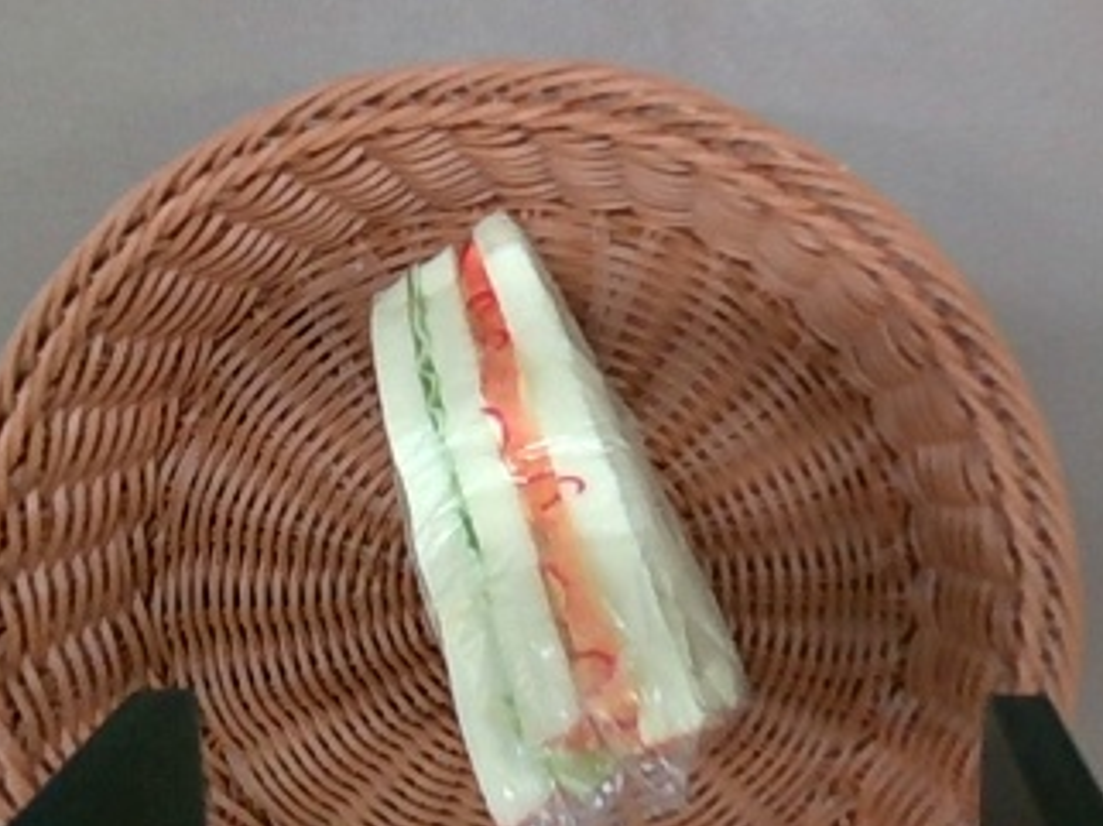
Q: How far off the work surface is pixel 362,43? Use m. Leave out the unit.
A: 0.00
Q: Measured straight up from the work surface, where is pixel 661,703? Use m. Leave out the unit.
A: 0.12
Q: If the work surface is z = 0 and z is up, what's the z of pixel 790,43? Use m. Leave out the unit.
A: 0.00
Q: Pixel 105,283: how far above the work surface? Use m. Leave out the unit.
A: 0.06
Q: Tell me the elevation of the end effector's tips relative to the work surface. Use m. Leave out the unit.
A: 0.23
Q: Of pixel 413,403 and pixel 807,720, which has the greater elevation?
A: pixel 413,403
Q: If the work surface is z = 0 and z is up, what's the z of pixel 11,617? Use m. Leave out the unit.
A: 0.05
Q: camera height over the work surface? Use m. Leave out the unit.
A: 0.38
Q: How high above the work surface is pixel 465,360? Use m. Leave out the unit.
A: 0.06
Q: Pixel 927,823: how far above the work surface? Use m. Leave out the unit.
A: 0.04
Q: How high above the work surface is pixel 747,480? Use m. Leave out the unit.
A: 0.02
